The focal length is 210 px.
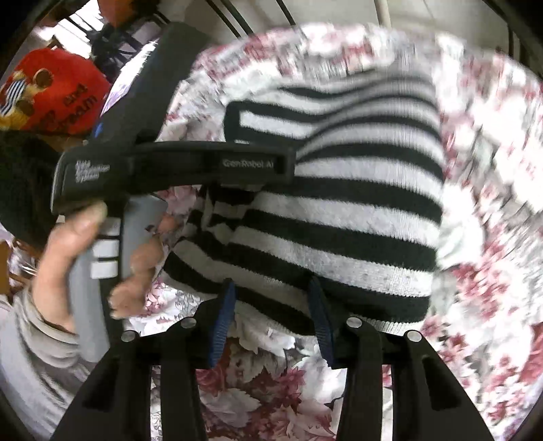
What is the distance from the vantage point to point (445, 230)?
0.105 m

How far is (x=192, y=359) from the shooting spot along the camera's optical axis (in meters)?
0.059

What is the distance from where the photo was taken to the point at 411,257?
0.290 feet

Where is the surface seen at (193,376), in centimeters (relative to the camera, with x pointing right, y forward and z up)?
(-2.6, 5.2, -4.8)

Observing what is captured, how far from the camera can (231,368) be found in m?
0.146

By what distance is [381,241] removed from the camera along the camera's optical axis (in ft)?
0.314

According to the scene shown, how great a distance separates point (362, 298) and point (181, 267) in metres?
0.130

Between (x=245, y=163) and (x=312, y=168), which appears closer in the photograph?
(x=245, y=163)

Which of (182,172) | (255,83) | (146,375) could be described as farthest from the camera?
(255,83)

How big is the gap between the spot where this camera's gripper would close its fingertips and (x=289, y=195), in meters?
0.059

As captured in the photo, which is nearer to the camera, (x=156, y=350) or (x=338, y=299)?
(x=156, y=350)

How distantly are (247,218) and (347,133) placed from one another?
0.301 feet

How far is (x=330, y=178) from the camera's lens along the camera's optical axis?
0.119 meters

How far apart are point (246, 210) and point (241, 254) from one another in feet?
0.115

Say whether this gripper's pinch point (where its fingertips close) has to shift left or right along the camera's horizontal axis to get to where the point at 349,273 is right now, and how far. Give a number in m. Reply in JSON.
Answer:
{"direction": "right", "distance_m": 0.039}

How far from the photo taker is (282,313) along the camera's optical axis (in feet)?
0.392

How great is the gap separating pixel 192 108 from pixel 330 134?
0.261 metres

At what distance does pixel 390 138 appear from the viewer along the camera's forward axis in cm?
10.1

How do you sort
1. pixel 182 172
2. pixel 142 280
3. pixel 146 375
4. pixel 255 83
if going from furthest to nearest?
pixel 255 83 → pixel 142 280 → pixel 182 172 → pixel 146 375

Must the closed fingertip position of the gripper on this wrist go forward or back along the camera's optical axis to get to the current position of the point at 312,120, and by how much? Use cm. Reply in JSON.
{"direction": "forward", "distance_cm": 3.4}

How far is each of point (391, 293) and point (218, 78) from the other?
36.4 cm

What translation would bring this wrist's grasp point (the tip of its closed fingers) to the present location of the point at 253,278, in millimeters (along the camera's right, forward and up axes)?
(-13, 1, 5)

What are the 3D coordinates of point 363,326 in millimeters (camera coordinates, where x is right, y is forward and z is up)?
(37, 71, -39)

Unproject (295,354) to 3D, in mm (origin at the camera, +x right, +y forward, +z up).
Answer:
(17, 132, -91)

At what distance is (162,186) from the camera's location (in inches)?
3.22

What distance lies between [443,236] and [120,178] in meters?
0.182

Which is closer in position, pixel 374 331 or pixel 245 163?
pixel 374 331
